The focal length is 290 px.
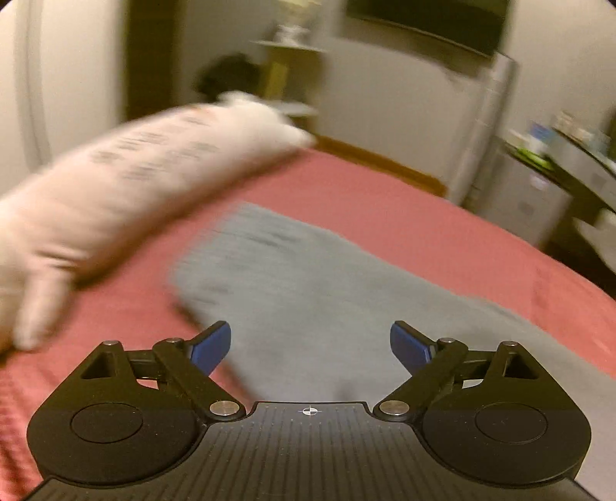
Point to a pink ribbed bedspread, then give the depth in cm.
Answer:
(424, 216), 52.7 cm

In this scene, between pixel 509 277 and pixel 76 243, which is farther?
pixel 509 277

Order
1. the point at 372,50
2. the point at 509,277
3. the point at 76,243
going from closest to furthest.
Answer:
the point at 76,243 < the point at 509,277 < the point at 372,50

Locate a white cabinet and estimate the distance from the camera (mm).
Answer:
(481, 127), 1393 mm

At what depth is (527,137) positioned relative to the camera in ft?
4.443

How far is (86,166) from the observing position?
24.8 centimetres

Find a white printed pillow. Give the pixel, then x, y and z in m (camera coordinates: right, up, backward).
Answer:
[134,185], at (-0.208, 0.086, -0.292)

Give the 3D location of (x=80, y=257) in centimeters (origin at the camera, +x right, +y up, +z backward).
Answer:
(-26.1, 0.1, -25.2)

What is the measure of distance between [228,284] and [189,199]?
0.182 meters

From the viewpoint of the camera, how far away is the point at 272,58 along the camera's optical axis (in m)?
1.745

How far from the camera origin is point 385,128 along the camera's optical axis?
6.516 feet

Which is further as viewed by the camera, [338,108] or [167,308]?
[338,108]

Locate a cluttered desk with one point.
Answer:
(569, 161)

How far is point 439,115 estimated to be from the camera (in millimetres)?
1731

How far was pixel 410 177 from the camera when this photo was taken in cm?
204.3

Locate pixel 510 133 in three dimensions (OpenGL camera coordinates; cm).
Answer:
(133.2, 81.1, -139.1)

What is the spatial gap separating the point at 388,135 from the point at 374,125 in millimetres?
133

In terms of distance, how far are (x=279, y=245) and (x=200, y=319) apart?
4.71 inches

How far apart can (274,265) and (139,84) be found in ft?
9.369

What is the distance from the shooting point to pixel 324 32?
1.713 m

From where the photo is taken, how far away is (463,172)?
1623 millimetres
